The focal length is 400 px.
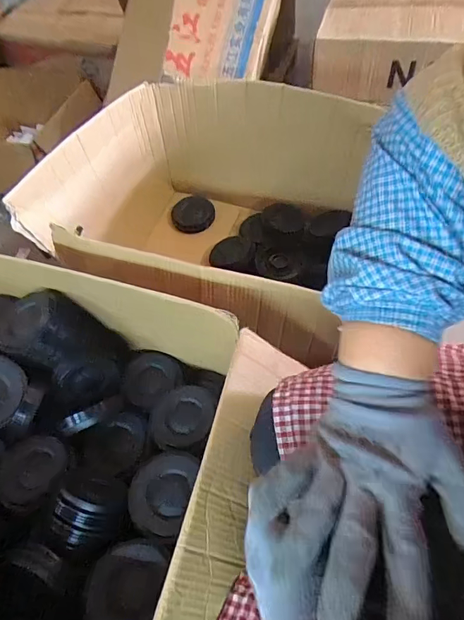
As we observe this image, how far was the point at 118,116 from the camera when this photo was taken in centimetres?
88.6

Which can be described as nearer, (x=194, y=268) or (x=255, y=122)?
(x=194, y=268)

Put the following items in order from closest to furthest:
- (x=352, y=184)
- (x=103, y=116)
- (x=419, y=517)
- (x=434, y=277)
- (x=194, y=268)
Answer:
(x=419, y=517) → (x=434, y=277) → (x=194, y=268) → (x=103, y=116) → (x=352, y=184)

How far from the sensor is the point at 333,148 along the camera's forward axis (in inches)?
39.94

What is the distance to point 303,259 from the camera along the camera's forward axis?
0.999m

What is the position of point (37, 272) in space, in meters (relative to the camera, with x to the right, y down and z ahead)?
(-0.335, -0.064, 0.687)

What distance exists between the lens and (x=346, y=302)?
29.3cm

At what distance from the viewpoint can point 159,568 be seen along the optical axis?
20.46 inches

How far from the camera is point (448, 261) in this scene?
261mm

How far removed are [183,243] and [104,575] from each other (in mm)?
911

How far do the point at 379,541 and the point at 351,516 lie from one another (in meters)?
0.018

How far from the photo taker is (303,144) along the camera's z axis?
102.2 centimetres

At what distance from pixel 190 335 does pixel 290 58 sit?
2138 millimetres

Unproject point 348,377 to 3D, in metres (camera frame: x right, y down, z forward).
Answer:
(0.084, 0.049, 0.289)

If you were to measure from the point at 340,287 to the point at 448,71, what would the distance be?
5.98 inches

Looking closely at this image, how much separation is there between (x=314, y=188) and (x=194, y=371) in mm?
669

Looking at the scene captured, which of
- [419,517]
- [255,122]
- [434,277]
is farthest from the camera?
[255,122]

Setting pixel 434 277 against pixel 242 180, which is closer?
pixel 434 277

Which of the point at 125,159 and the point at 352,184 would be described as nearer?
the point at 125,159

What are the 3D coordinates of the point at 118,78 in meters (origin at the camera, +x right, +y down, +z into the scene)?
(-0.298, -0.609, 1.052)

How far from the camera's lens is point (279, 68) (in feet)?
7.282

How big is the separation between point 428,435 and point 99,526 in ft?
1.554

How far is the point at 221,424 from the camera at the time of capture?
1.628ft
